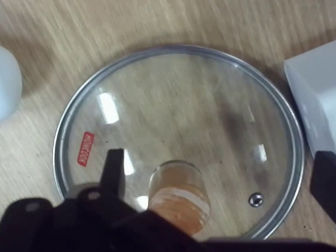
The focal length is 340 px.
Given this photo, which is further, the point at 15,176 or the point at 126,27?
the point at 15,176

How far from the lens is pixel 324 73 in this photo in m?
0.186

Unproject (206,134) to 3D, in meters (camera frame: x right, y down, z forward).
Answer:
(0.028, 0.006, 0.249)

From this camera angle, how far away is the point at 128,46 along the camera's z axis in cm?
23.0

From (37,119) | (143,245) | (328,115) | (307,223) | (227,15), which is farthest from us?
(307,223)

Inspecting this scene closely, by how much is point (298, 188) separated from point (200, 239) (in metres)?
0.088

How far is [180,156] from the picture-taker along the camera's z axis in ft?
0.836

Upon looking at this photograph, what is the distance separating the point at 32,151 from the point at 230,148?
0.486 ft

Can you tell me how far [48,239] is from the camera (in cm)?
10.4

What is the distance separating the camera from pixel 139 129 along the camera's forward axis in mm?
248

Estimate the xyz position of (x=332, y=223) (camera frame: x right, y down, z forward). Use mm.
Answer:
(129, 77, 276)

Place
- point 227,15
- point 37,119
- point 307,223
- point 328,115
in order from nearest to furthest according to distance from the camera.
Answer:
point 328,115, point 227,15, point 37,119, point 307,223

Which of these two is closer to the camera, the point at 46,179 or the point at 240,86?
the point at 240,86

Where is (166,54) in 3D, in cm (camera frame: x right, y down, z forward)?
(-0.1, -4.8, 22.9)

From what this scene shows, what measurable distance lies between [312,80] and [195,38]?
0.264 feet

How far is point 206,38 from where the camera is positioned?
0.229 meters

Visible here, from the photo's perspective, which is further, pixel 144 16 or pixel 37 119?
pixel 37 119

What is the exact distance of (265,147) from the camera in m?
0.251

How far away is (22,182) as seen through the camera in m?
0.268

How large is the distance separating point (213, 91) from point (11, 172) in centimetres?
16.6

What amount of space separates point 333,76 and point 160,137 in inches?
4.70

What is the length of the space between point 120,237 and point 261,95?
0.171m

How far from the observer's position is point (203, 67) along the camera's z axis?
9.12 inches
